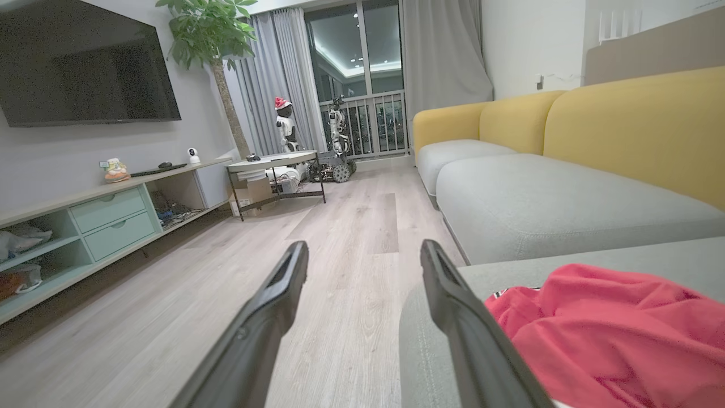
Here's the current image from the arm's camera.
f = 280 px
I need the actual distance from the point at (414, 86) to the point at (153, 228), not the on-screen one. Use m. 3.10 meters.
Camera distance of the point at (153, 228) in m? 1.69 meters.
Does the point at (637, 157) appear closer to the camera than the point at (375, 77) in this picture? Yes.
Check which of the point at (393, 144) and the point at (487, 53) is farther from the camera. The point at (393, 144).
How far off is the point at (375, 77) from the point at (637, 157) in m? 3.43 meters.
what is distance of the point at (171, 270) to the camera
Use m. 1.59 meters.
